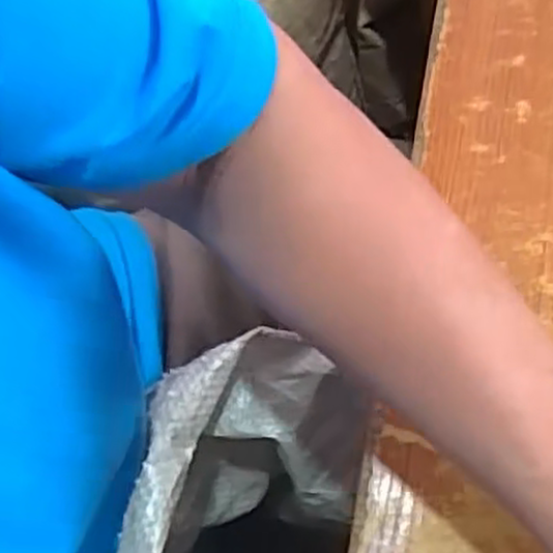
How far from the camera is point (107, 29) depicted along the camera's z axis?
0.228 m

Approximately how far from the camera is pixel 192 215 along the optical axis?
11.83 inches

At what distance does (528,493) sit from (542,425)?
0.023 meters

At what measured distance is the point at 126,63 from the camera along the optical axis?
23.4 cm

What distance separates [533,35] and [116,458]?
311mm

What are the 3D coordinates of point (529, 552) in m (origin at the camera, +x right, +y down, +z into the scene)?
(0.110, 0.121, 0.323)

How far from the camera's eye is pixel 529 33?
43.1cm

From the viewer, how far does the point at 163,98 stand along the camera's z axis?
24.3 cm

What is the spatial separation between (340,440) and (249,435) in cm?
5.0

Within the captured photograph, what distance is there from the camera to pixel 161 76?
0.241 metres

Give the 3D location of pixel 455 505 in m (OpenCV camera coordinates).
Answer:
(0.079, 0.102, 0.336)

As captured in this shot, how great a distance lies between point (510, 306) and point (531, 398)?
0.109ft

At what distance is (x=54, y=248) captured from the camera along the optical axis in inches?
10.88

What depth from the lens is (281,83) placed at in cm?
27.1

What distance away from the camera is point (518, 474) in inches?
9.70

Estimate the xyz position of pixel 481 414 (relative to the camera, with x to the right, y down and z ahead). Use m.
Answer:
(0.068, 0.046, 0.252)

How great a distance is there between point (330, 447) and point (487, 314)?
20.1cm
